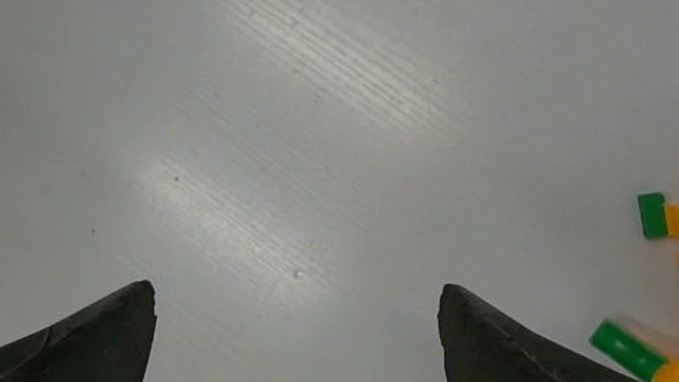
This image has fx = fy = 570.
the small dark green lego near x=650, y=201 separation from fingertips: 0.236 m
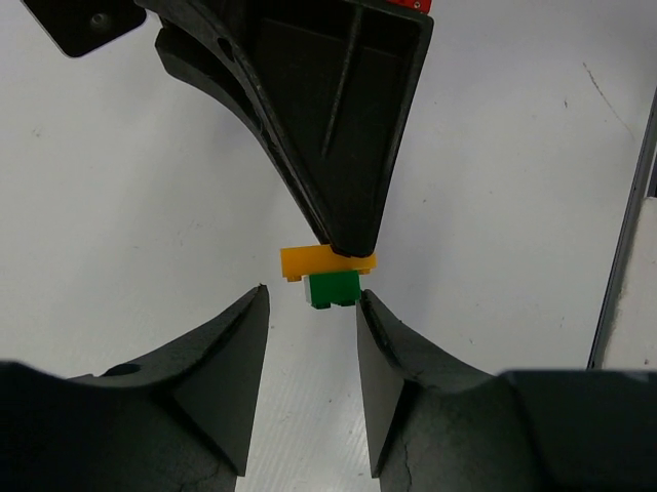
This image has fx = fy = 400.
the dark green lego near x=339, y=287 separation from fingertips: 0.021 m
